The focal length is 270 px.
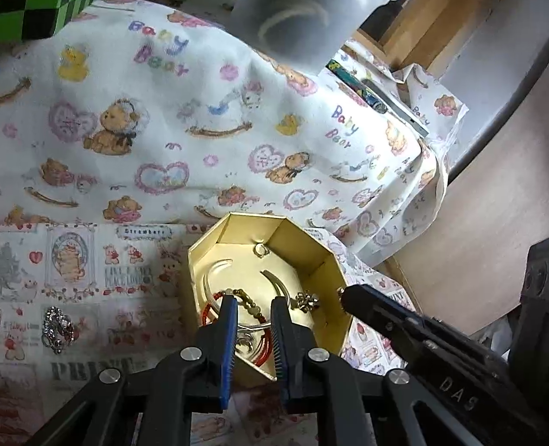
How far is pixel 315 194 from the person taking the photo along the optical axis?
25.0 centimetres

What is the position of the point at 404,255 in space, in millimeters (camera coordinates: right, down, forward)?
(202, 47, 374)

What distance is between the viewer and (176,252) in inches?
7.46

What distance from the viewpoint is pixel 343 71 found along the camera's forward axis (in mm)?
217

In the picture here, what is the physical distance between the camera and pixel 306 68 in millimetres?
153

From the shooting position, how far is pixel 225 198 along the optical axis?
0.674 feet

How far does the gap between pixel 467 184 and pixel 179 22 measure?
37.2cm

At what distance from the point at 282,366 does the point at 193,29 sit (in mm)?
153

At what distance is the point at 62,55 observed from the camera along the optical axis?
70 millimetres

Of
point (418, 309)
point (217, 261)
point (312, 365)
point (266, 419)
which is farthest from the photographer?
point (418, 309)

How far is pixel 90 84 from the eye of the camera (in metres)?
0.09

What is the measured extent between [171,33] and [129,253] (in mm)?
143

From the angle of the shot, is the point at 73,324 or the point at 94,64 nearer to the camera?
the point at 94,64

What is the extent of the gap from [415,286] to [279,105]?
338 millimetres

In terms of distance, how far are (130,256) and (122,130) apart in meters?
0.09

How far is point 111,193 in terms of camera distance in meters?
0.15

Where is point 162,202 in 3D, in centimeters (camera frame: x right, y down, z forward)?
(-8.2, -1.5, 18.2)

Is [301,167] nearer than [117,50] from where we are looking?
No

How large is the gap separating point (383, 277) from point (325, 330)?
0.620 feet

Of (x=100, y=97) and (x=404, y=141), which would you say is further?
(x=404, y=141)

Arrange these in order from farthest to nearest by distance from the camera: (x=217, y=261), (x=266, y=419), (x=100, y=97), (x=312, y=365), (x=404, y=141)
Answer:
1. (x=404, y=141)
2. (x=217, y=261)
3. (x=266, y=419)
4. (x=100, y=97)
5. (x=312, y=365)

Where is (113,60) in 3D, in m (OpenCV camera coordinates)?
(-0.070, -0.075, 0.087)

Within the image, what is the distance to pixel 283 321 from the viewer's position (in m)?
0.10
